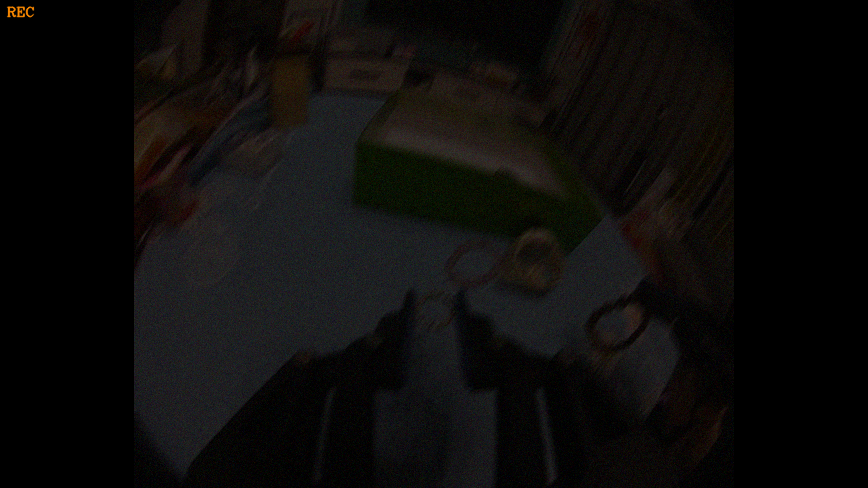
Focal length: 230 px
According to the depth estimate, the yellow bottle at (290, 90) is 0.24 m from the camera.
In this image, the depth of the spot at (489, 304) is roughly 0.19 m.
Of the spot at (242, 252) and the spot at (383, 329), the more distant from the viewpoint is the spot at (242, 252).
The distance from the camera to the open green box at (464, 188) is 0.20 m.
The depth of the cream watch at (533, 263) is 0.22 m.
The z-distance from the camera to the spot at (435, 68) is 1.42 m.
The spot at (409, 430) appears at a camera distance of 0.11 m.
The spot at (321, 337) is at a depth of 0.13 m.
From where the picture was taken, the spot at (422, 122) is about 0.34 m away.
